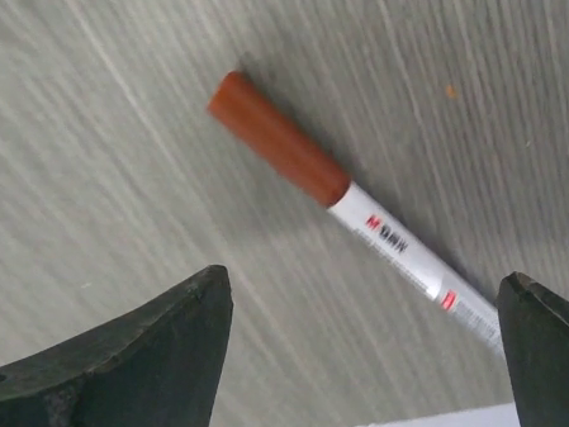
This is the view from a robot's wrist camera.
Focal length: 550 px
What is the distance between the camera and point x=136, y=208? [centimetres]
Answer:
17.4 centimetres
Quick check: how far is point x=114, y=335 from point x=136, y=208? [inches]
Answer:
3.0 inches
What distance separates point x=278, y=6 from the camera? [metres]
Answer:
0.128 metres
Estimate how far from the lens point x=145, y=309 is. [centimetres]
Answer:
11.8 centimetres
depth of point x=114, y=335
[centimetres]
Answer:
10.3 centimetres
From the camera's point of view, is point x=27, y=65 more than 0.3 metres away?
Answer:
No
